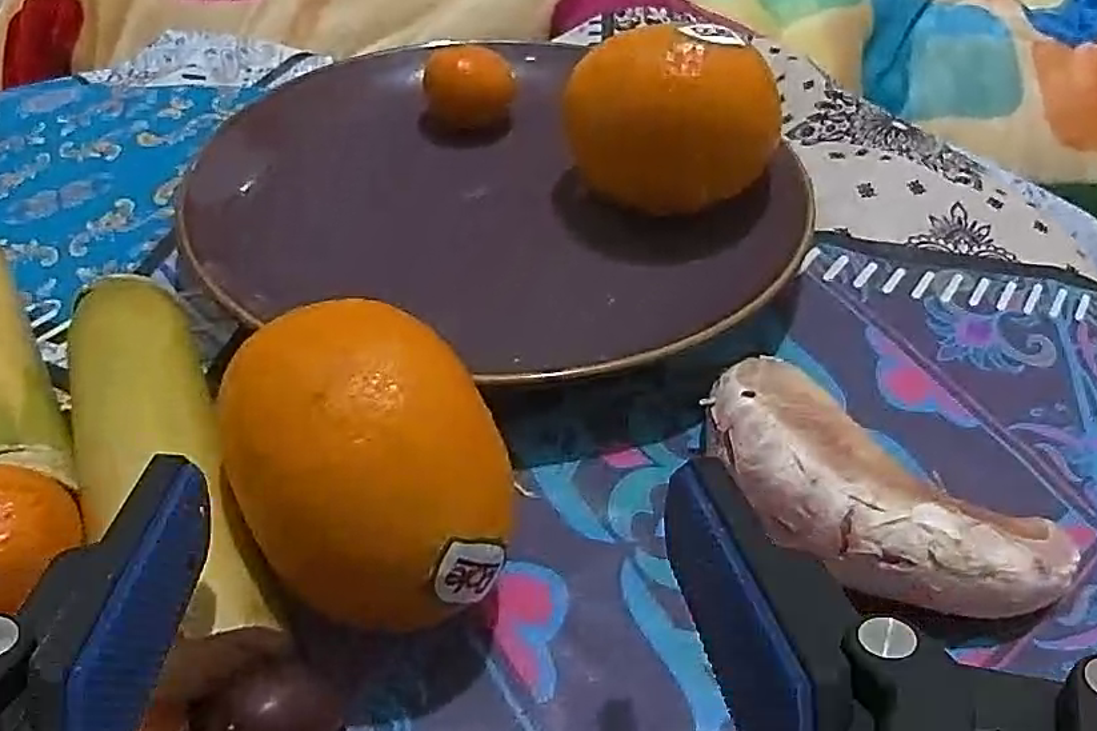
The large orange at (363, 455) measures 1.8 in across.
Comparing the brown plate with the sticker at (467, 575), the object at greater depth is the brown plate.
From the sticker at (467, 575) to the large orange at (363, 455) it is 1.0 in.
